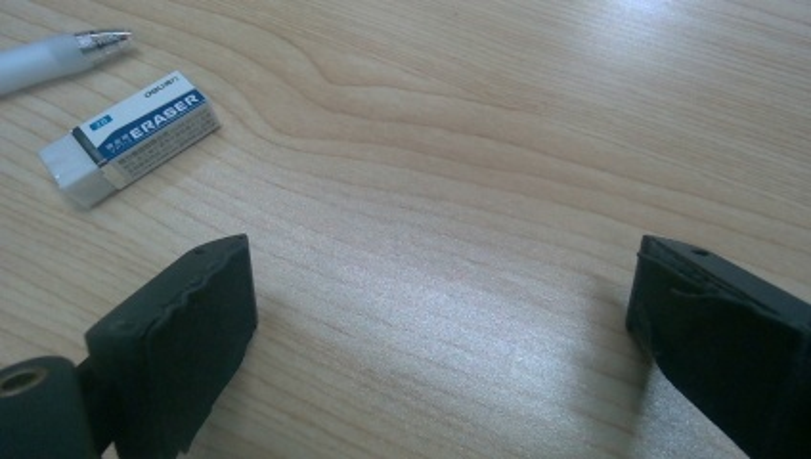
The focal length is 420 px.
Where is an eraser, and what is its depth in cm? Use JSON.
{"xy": [129, 134], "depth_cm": 11.3}
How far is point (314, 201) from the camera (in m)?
0.115
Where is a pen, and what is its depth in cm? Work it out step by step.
Location: (58, 58)
Endpoints: (57, 34), (69, 74)
Size in pixels = sqrt((69 - 57)^2 + (74 - 34)^2) = 42 px
Real size ≈ 1.3 cm
Depth = focal length * real size / size in pixels = 420 * 1.3 / 42 = 13.0 cm
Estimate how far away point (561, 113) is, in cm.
12.9
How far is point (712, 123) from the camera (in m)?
0.127
